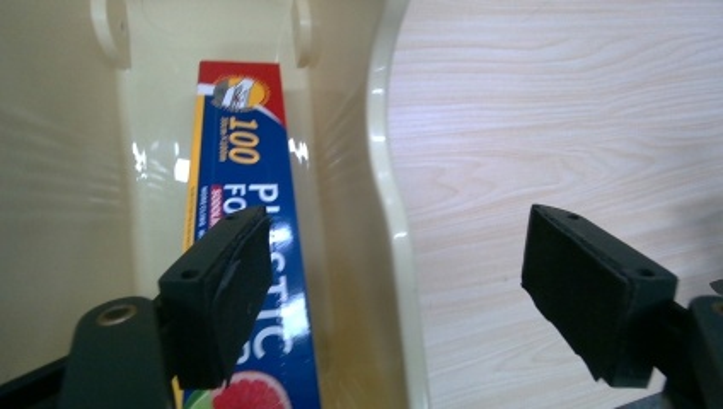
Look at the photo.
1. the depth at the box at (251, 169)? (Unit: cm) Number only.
19.1
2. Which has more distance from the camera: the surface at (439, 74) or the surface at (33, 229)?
surface at (439, 74)
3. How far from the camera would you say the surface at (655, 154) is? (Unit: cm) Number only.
39.1
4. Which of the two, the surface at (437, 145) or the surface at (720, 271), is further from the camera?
surface at (720, 271)
